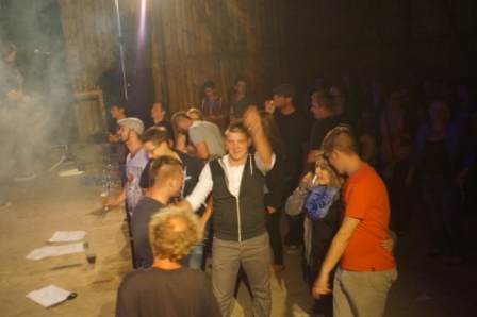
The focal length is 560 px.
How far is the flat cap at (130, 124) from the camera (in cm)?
480.0
